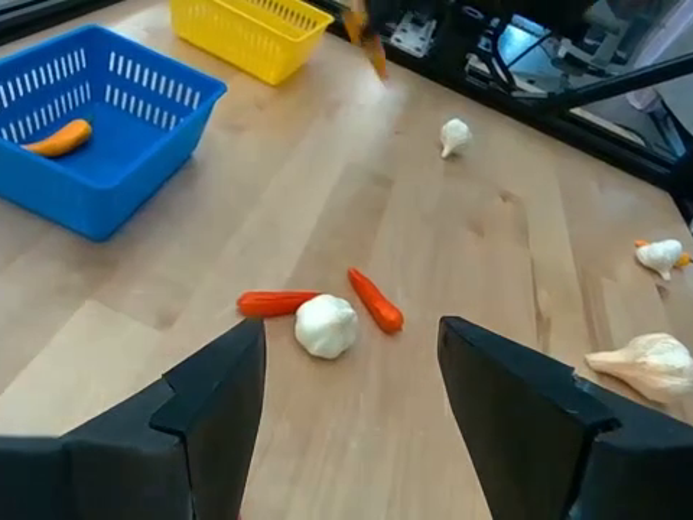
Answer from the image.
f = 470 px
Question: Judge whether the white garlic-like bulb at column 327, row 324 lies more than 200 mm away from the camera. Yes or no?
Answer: yes

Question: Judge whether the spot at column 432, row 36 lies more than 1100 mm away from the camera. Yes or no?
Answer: no

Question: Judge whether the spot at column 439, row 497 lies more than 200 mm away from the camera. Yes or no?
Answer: yes

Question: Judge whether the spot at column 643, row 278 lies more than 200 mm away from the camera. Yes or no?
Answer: yes

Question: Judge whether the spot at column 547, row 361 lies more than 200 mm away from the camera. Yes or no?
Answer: no

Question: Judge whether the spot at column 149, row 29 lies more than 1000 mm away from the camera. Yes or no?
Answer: no

